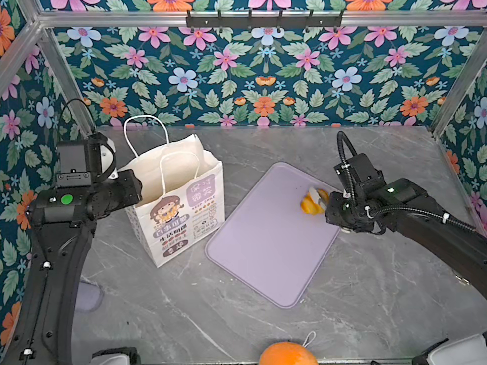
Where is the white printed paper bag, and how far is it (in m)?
(182, 202), 0.813 m
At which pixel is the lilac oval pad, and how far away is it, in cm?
(90, 295), 85.9 cm
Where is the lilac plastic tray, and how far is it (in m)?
(278, 249), 0.950 m
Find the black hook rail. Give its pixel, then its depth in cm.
(220, 21), 93.6 cm
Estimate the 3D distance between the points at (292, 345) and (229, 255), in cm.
27.5
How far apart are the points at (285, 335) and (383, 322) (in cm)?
22.9
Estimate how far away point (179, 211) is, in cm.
82.2
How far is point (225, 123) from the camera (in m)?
1.263
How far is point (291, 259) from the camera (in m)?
0.932
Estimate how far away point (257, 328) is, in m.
0.837
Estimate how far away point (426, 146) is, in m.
1.188
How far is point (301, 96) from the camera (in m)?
1.169
